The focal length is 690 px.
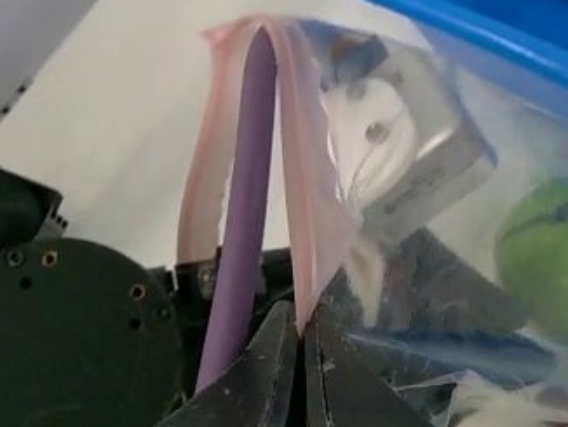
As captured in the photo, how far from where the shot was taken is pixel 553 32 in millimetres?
472

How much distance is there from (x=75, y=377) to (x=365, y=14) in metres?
0.46

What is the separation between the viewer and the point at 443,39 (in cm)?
45.5

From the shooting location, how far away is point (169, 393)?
16.8cm

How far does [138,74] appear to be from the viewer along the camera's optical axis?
2.209 ft

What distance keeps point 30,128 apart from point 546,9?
0.52 meters

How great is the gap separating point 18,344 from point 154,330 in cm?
3.5

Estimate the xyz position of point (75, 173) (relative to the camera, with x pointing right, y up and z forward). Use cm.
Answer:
(-19.8, 3.8, 66.2)

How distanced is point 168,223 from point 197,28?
200 mm

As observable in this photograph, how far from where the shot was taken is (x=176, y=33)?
66.9 centimetres

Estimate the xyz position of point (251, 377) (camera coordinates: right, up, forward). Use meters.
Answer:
(-0.005, -0.024, 0.099)

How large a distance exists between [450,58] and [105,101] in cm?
34.9

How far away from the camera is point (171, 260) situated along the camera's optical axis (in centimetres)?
56.4

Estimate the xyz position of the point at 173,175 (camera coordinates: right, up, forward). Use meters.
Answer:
(-0.095, 0.033, 0.600)

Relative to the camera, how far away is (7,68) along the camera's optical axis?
815mm

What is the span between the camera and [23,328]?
6.94 inches

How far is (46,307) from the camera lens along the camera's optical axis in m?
0.18

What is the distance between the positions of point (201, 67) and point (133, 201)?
5.47 inches
